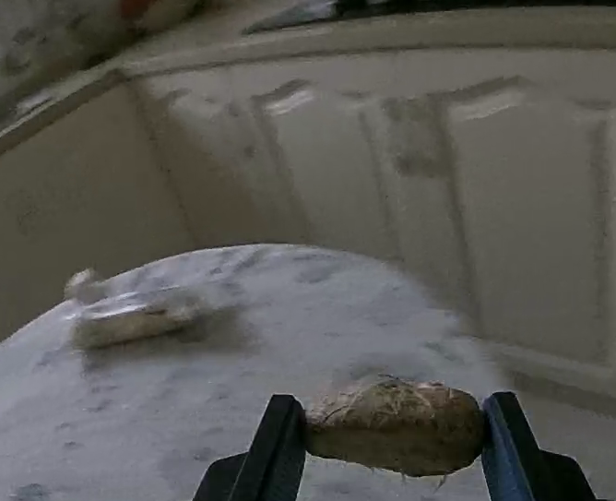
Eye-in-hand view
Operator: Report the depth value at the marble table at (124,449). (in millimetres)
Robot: roughly 369 mm
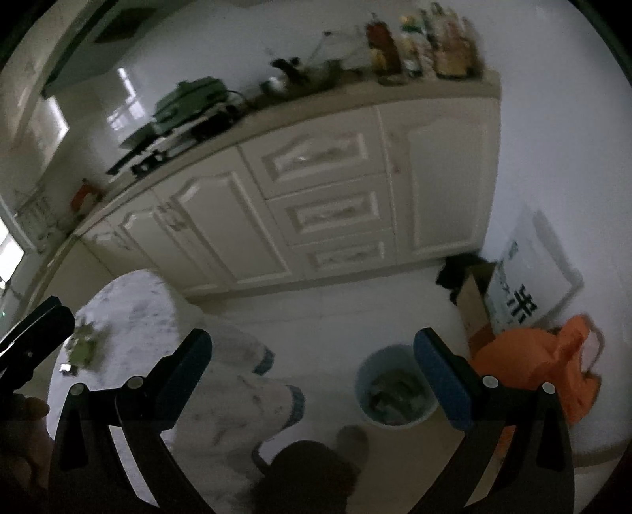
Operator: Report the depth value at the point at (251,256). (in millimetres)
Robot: roughly 1006 mm
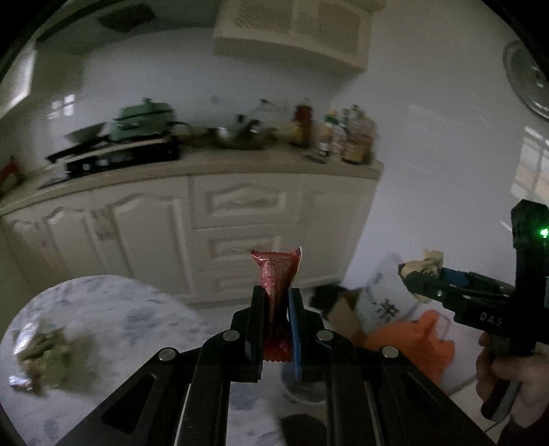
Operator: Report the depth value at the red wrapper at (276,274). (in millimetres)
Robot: roughly 127 mm
